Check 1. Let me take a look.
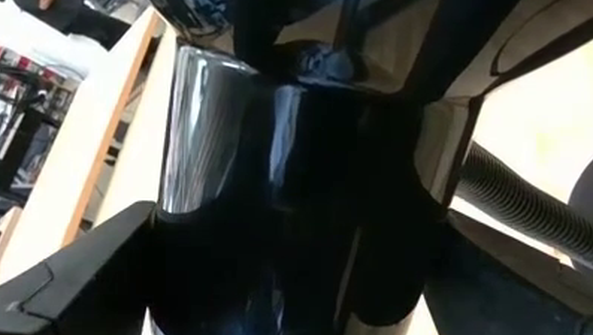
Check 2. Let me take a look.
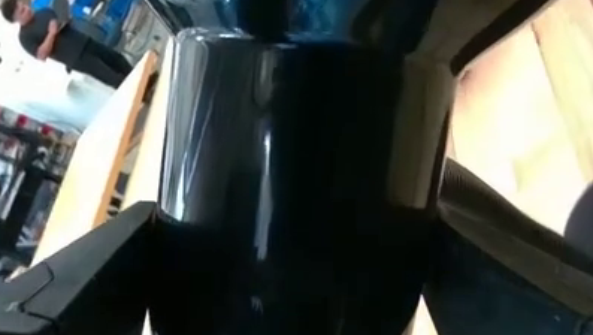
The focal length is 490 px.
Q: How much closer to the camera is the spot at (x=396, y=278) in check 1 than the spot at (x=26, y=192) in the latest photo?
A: 2.608 meters
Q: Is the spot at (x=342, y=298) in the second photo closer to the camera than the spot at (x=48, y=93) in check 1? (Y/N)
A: Y
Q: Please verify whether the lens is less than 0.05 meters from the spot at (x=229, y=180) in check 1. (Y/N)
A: N
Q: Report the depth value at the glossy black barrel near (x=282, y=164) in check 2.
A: ~0.076 meters
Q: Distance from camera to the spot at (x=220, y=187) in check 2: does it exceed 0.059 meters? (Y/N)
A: Y
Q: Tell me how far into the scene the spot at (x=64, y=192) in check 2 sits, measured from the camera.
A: ~1.860 meters
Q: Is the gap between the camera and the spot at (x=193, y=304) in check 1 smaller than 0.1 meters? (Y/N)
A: Y
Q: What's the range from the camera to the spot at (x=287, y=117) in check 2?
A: ~0.074 meters
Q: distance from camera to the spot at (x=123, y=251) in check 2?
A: ~0.079 meters
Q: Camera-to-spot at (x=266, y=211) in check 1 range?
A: ~0.078 meters
